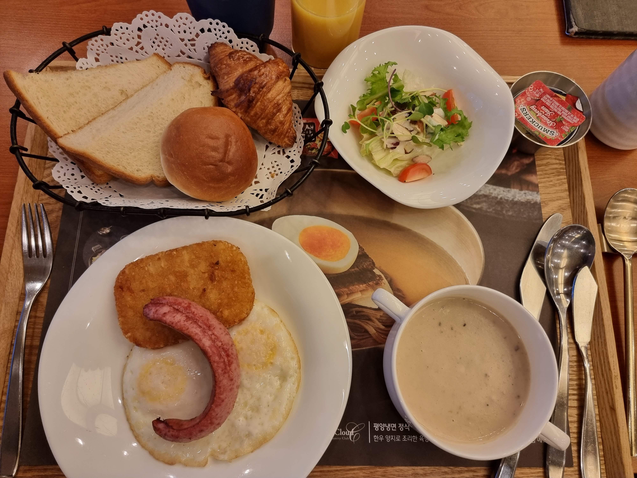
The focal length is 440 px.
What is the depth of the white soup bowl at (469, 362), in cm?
31.2
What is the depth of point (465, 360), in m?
0.281
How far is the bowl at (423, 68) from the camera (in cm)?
36.3
